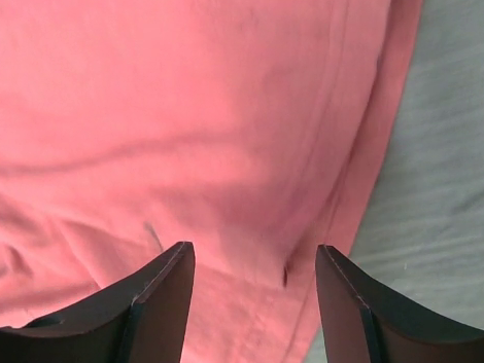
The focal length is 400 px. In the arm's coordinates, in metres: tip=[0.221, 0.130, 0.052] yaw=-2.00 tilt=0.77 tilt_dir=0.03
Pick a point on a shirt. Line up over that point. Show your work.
Shirt: at (135, 112)
Going straight down, the gripper lands at: (289, 226)
Error right in the image ≈ -0.082 m
Error up in the image ≈ 0.053 m
Image right, in the arm's axes = (cos(yaw), sin(yaw)) = (cos(-2.00), sin(-2.00)) = (-0.416, -0.909)
Image up, in the arm's axes = (-sin(yaw), cos(yaw)) = (0.909, -0.416)
Move = error right × image right + error up × image up = -0.082 × (-0.416, -0.909) + 0.053 × (0.909, -0.416) = (0.082, 0.052) m
Goal = tip + move = (0.221, 0.130) + (0.082, 0.052) = (0.303, 0.182) m
Length of the move = √(0.082² + 0.052²) = 0.097 m
Lined up already (within 0.02 m)? 0.097 ≥ 0.02, so no
